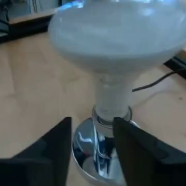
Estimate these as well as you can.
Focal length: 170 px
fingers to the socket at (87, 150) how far Approx. 11.0 cm
